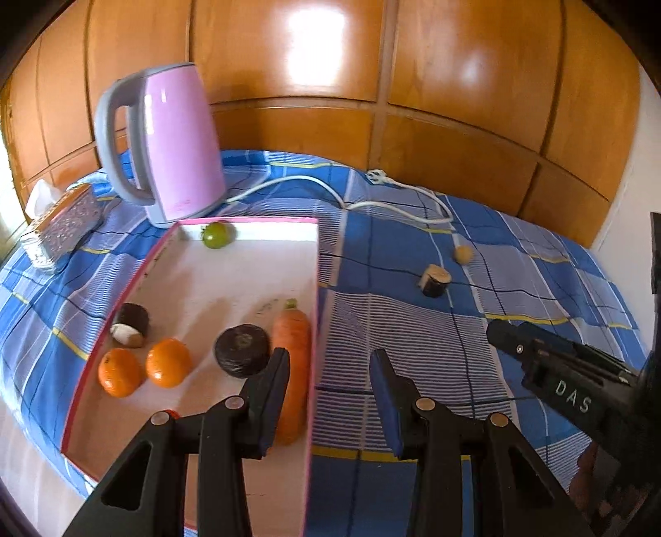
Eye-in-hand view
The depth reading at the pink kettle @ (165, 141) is 23.3 centimetres.
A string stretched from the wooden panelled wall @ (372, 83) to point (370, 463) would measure 52.7 centimetres.
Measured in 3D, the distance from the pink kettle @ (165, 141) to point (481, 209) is 54.5 centimetres.
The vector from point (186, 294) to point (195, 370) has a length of 8.8 centimetres.
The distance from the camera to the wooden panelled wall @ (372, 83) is 34.2 centimetres.
